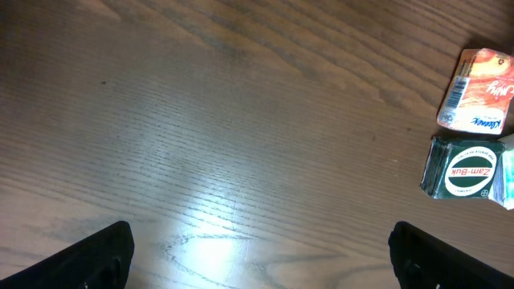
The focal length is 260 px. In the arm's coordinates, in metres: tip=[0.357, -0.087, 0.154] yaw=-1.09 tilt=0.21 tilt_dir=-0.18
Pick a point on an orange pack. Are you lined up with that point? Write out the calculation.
Orange pack: pixel (474, 109)
Where the gripper would land: (236, 131)
Gap right in the picture ≈ 0.219 m
Gap up in the picture ≈ 0.024 m
Picture right, in the arm's axes = (cos(yaw), sin(yaw)) = (cos(-1.09), sin(-1.09)) = (0.462, -0.887)
Picture up, in the arm's axes = (-sin(yaw), cos(yaw)) = (0.887, 0.462)
Move = gap right × picture right + gap up × picture up = 0.219 × (0.462, -0.887) + 0.024 × (0.887, 0.462) = (0.122, -0.183) m
Target = tip + move = (0.357, -0.087) + (0.122, -0.183) = (0.479, -0.270) m
Distance to move = √(0.122² + (-0.183)²) = 0.220 m
Lined up (within 0.02 m)? 0.220 ≥ 0.02, so no
